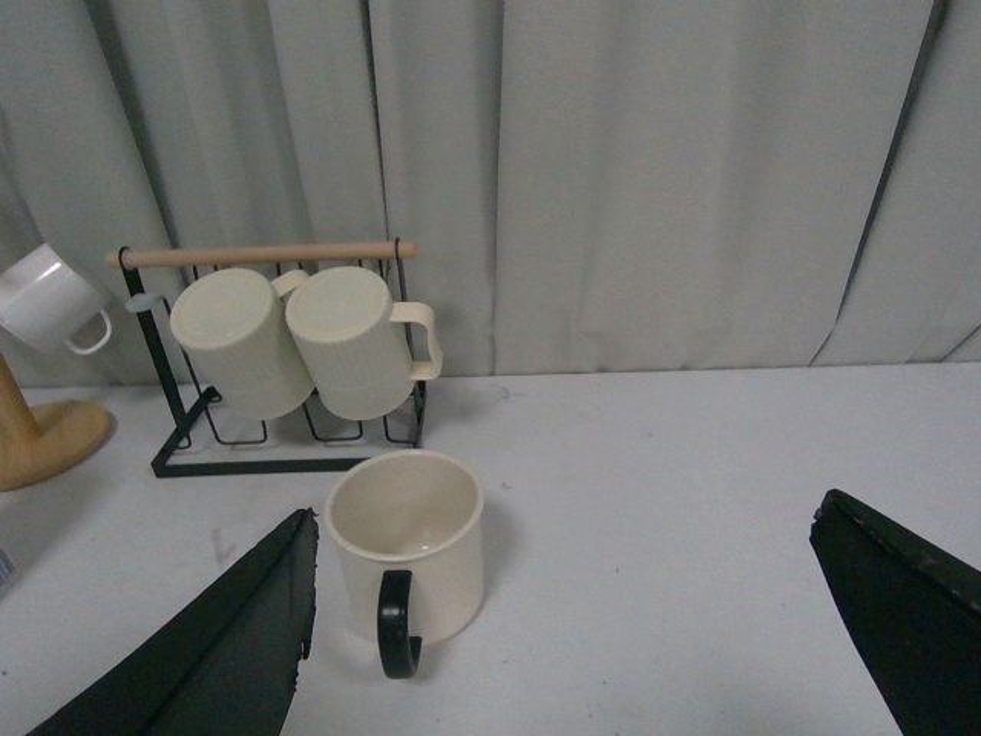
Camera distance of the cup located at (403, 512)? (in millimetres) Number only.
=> 422
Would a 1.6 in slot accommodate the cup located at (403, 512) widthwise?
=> no
